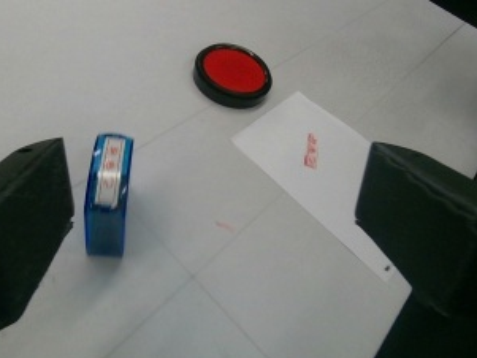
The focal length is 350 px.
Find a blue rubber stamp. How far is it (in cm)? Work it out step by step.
Location: (106, 195)
Edges: (85, 192), (128, 196)
Apparent span = √((128 − 85)² + (196 − 192)²) = 43 px
True span ≈ 2.0 cm
Depth = focal length × true span ÷ apparent span = 350 × 2.0 ÷ 43 = 16.3 cm
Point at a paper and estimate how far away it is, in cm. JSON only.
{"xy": [309, 151], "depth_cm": 28.0}
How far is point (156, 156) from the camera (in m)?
0.24
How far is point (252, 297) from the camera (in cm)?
20.5
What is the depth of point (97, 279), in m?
0.19
